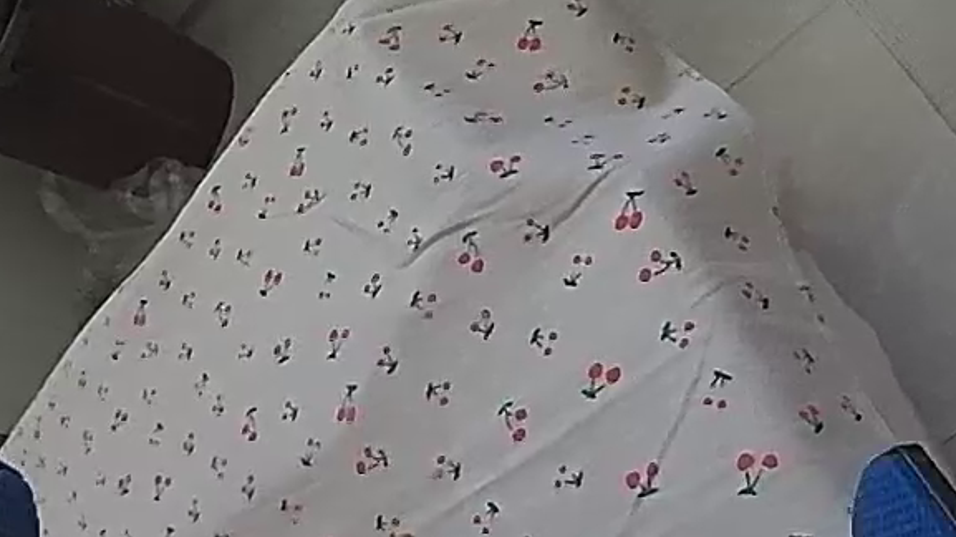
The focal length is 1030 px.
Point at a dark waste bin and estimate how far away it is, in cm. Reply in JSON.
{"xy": [55, 72], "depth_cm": 100.8}
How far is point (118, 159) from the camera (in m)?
1.108
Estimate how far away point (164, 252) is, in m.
0.612
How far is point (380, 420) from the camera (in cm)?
43.0
